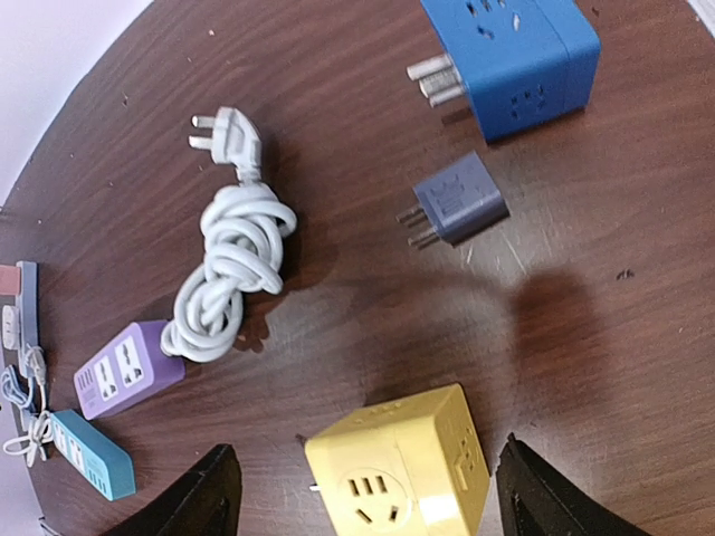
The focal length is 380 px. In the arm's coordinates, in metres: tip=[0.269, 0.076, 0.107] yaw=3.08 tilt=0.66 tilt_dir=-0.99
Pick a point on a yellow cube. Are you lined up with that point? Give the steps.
Yellow cube: at (402, 475)
Where the gripper would land if lowered straight down: (415, 425)
Offset right in the image ≈ -0.004 m
Offset up in the image ≈ -0.021 m
Image right, in the arm's axes = (cos(yaw), sin(yaw)) = (cos(3.08), sin(3.08)) = (-0.998, 0.062)
Image up, in the arm's axes = (-sin(yaw), cos(yaw)) = (-0.062, -0.998)
Move = offset right × image right + offset up × image up = -0.004 × (-0.998, 0.062) + (-0.021) × (-0.062, -0.998) = (0.005, 0.021) m
New position = tip + move = (0.269, 0.076) + (0.005, 0.021) = (0.274, 0.097) m
Length of the move = √(0.005² + 0.021²) = 0.022 m
Lined up (within 0.02 m)? 0.022 ≥ 0.02, so no
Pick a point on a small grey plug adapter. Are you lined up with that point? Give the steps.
Small grey plug adapter: at (460, 200)
Where the gripper would land if lowered straight down: (415, 425)
Offset right in the image ≈ 0.014 m
Offset up in the image ≈ 0.087 m
Image right, in the arm's axes = (cos(yaw), sin(yaw)) = (cos(3.08), sin(3.08)) = (-0.998, 0.062)
Image up, in the arm's axes = (-sin(yaw), cos(yaw)) = (-0.062, -0.998)
Move = offset right × image right + offset up × image up = 0.014 × (-0.998, 0.062) + 0.087 × (-0.062, -0.998) = (-0.019, -0.086) m
New position = tip + move = (0.269, 0.076) + (-0.019, -0.086) = (0.250, -0.010) m
Length of the move = √((-0.019)² + (-0.086)²) = 0.088 m
Lined up (within 0.02 m)? 0.088 ≥ 0.02, so no
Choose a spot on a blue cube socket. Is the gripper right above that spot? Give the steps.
Blue cube socket: at (520, 50)
Where the gripper would land if lowered straight down: (415, 425)
Offset right in the image ≈ 0.049 m
Offset up in the image ≈ 0.135 m
Image right, in the arm's axes = (cos(yaw), sin(yaw)) = (cos(3.08), sin(3.08)) = (-0.998, 0.062)
Image up, in the arm's axes = (-sin(yaw), cos(yaw)) = (-0.062, -0.998)
Move = offset right × image right + offset up × image up = 0.049 × (-0.998, 0.062) + 0.135 × (-0.062, -0.998) = (-0.057, -0.132) m
New position = tip + move = (0.269, 0.076) + (-0.057, -0.132) = (0.212, -0.056) m
Length of the move = √((-0.057)² + (-0.132)²) = 0.144 m
Lined up (within 0.02 m)? 0.144 ≥ 0.02, so no
